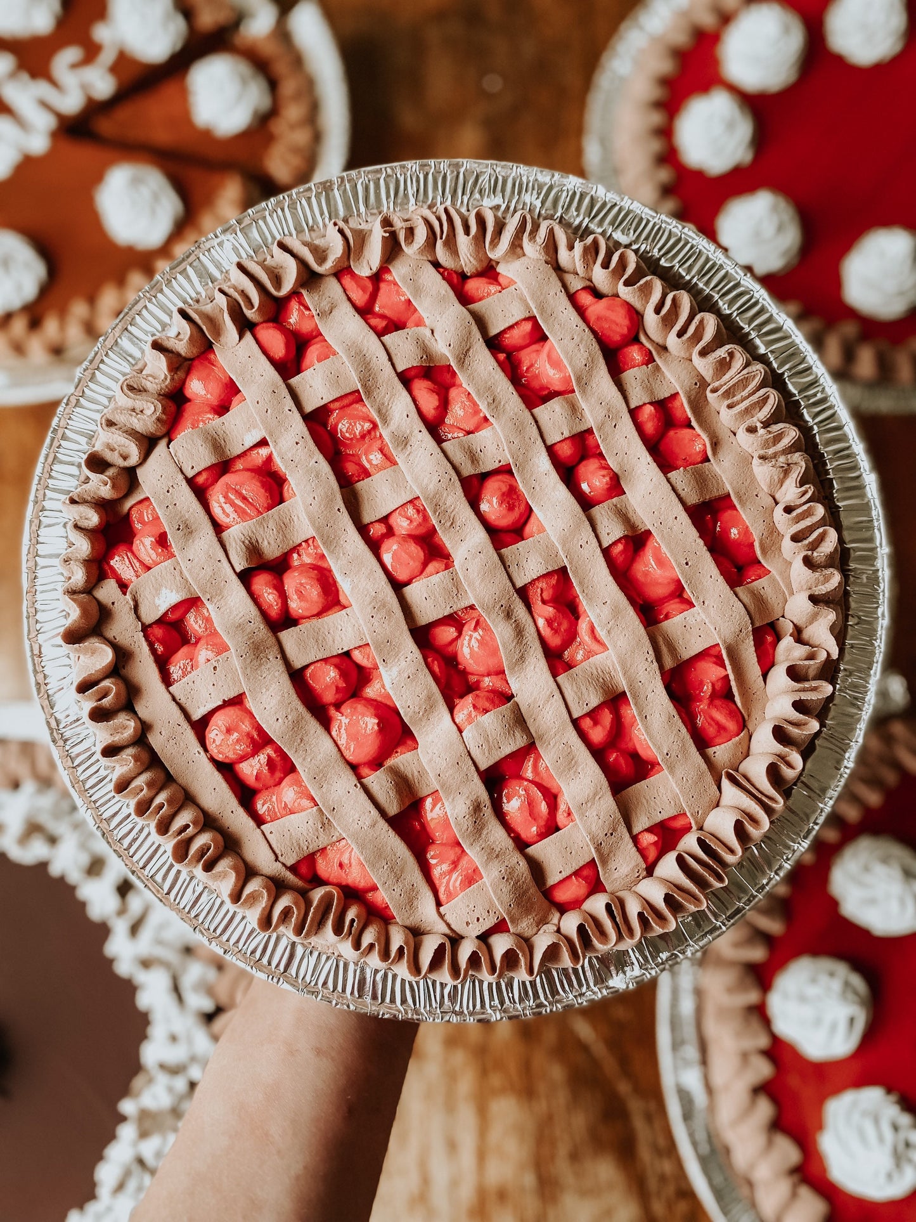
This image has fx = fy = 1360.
What is the distance between the camera and the tan pie crust at column 728, row 434? Use meters.
0.406 meters

Find which of the cream swirl at column 819, row 1007 and the glossy red cherry at column 242, row 498 lies farther from the camera.
the cream swirl

From the camera, how far is the ruffled pie crust edge at column 782, row 685? Use meters.
0.391 meters

